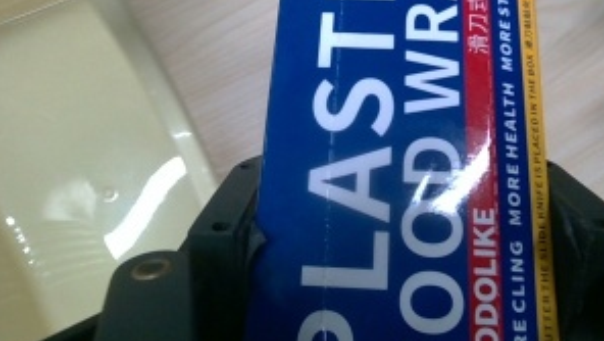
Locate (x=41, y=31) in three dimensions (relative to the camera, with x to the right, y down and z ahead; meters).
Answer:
(-0.184, -0.099, 0.332)

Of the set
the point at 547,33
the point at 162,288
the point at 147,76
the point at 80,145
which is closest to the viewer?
the point at 162,288

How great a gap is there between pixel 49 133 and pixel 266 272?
300 millimetres

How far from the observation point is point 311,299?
0.079 metres

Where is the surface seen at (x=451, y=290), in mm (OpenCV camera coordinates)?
(27, 21, 77)

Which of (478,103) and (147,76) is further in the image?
(147,76)

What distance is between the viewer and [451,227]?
79mm

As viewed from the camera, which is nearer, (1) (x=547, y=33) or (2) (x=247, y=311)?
(2) (x=247, y=311)

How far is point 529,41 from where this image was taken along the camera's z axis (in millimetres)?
88

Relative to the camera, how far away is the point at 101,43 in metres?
0.334

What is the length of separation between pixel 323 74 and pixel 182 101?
10.48 inches

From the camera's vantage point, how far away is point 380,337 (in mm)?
76

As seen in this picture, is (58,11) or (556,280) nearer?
(556,280)

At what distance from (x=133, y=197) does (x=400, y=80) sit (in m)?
0.278

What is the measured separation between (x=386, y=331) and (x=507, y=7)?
71 millimetres

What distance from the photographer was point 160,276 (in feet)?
0.232

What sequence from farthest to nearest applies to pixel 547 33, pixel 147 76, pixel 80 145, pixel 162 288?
pixel 547 33 → pixel 80 145 → pixel 147 76 → pixel 162 288

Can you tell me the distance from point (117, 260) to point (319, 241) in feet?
0.913

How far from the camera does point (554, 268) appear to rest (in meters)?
0.077

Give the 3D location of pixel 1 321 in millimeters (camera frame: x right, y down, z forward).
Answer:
(-171, 87, 275)

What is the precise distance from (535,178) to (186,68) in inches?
11.79

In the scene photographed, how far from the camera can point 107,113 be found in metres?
0.330

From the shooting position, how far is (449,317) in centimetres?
7.6
